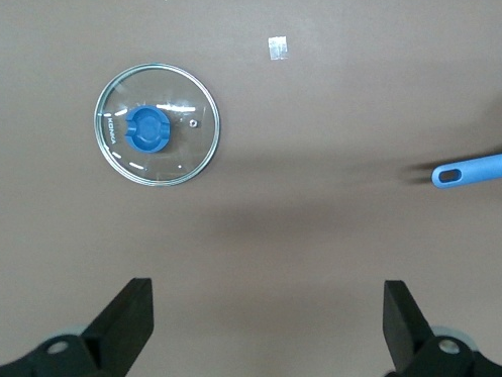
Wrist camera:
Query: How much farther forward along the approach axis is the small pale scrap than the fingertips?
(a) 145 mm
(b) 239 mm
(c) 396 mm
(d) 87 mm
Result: (c) 396 mm
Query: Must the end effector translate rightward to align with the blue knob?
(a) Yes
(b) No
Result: (b) No
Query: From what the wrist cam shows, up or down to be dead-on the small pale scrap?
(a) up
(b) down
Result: (a) up
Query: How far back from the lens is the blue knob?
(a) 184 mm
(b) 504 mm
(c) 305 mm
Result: (b) 504 mm
